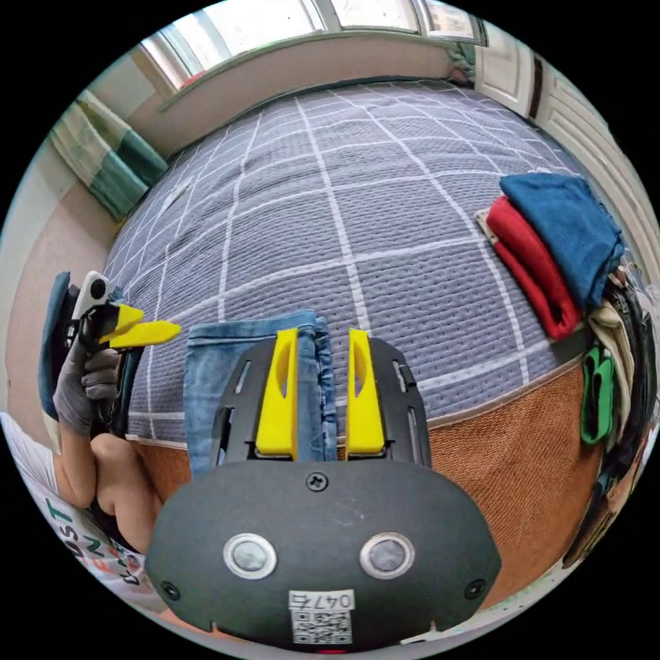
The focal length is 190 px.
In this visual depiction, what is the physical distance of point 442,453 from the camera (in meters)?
0.154

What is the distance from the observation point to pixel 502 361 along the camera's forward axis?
159 millimetres

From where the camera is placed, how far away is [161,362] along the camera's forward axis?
0.782 ft

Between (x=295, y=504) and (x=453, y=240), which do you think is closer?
(x=295, y=504)

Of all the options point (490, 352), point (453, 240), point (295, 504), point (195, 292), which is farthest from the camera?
point (195, 292)

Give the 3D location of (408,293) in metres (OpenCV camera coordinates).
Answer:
(0.083, -0.044, 0.199)

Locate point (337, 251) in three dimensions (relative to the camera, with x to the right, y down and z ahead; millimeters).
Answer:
(6, -103, 227)

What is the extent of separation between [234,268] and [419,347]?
0.262m

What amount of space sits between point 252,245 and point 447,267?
265 mm

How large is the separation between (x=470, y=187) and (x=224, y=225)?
1.402 feet

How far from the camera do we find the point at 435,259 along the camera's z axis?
201 millimetres

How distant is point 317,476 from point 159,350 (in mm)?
349

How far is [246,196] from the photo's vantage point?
0.291m

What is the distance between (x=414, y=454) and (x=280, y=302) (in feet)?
0.669

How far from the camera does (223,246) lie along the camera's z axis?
265 millimetres

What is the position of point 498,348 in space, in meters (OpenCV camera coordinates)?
(0.180, 0.016, 0.164)

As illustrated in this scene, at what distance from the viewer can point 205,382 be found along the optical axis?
206mm

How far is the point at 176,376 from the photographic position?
225 millimetres

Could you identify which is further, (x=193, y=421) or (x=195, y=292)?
(x=195, y=292)

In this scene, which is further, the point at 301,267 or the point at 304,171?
the point at 304,171

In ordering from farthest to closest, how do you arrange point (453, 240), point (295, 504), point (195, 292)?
point (195, 292) → point (453, 240) → point (295, 504)

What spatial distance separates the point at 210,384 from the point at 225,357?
41 mm

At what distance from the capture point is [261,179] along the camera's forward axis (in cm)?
29.7
